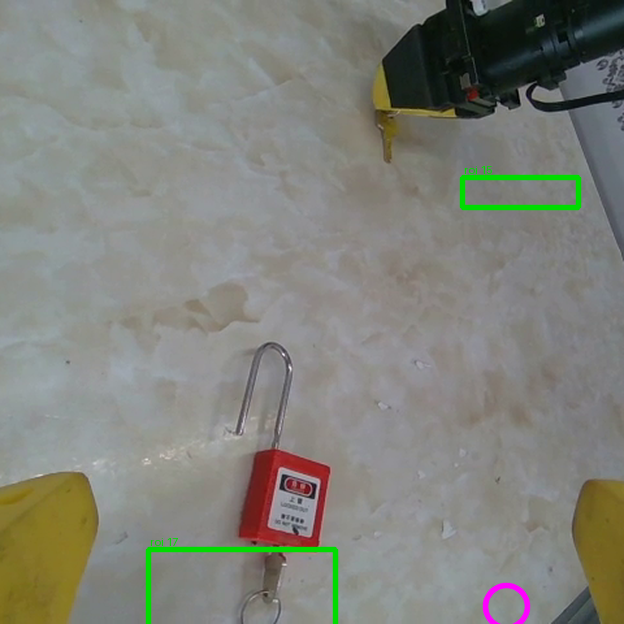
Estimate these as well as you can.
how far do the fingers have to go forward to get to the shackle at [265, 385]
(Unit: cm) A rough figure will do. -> 18 centimeters
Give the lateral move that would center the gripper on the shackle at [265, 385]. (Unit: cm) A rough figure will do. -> Left 4 centimeters
